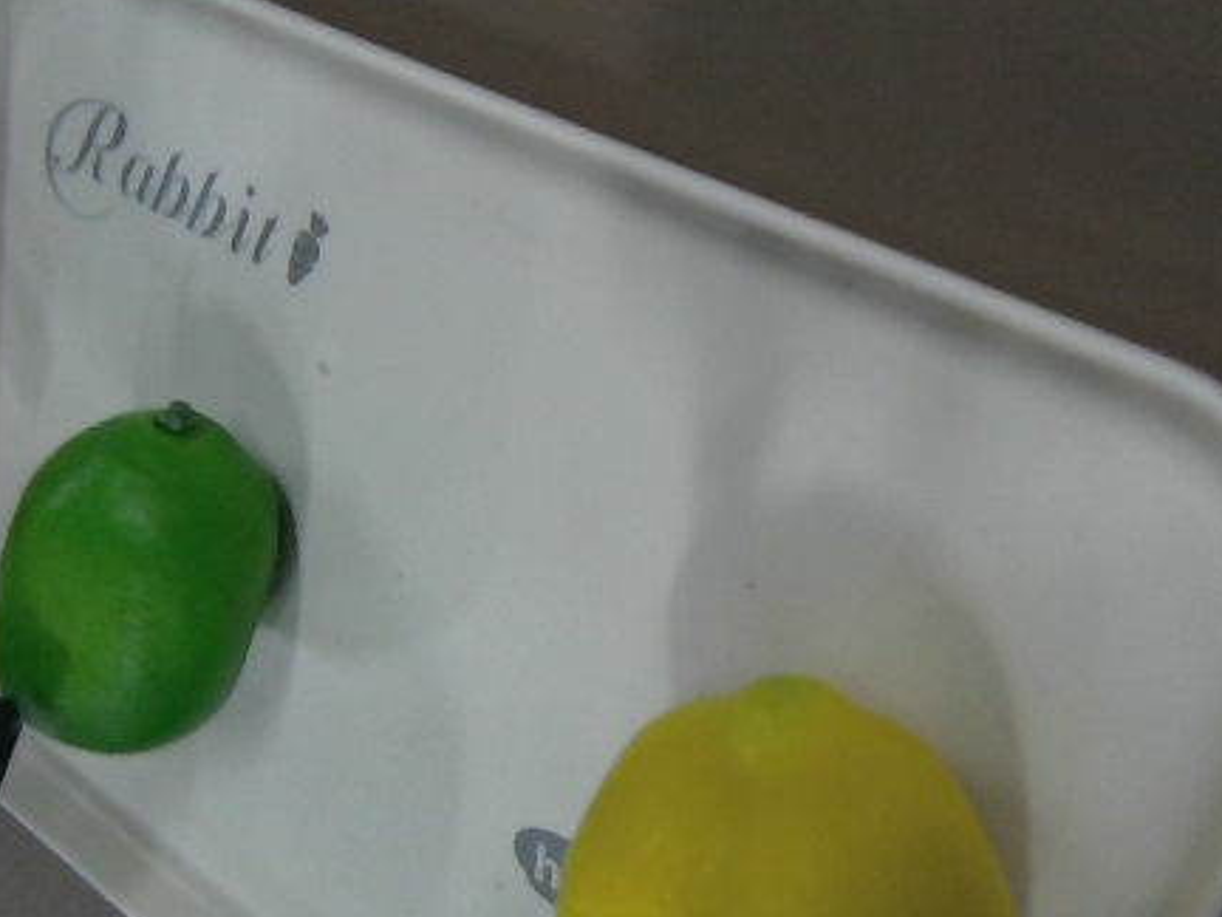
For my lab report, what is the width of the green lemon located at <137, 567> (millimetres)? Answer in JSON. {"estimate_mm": 50}
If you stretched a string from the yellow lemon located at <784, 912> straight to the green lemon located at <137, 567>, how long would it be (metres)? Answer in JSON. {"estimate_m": 0.152}
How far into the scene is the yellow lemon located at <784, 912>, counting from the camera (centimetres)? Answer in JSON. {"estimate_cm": 16.0}
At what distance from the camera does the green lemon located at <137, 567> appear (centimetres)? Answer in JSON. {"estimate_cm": 24.8}
